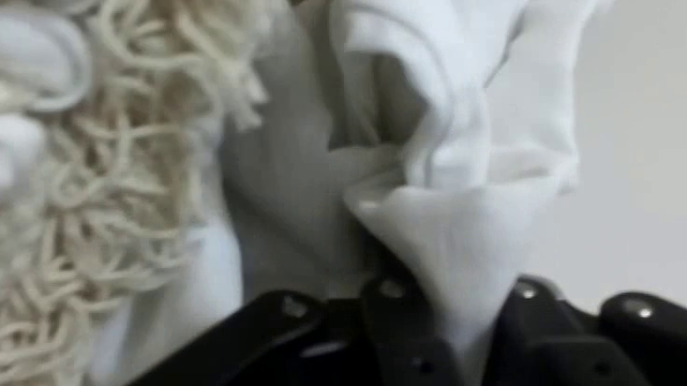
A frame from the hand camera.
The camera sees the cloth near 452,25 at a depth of 12.9 cm.
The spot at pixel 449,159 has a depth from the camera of 12.8 cm.
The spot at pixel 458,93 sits 12.7 cm from the camera.
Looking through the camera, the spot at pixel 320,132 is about 14.3 cm away.
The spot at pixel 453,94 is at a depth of 12.6 cm.
